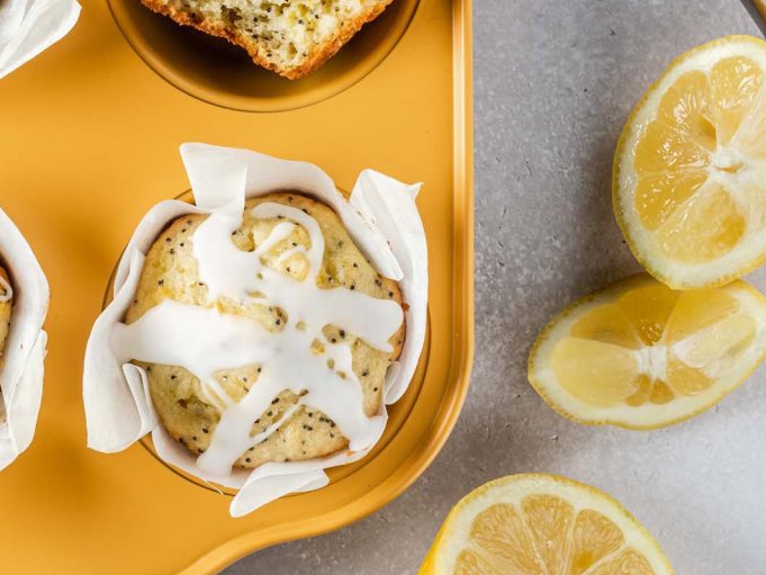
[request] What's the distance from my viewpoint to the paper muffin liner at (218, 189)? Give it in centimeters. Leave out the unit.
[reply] 38.6
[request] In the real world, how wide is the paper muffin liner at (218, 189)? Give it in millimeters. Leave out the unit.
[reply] 90
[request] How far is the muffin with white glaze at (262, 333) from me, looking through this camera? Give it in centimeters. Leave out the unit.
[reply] 38.0
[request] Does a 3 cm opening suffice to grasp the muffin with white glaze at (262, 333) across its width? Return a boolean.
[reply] False
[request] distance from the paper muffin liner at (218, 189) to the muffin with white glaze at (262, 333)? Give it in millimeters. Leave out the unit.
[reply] 35
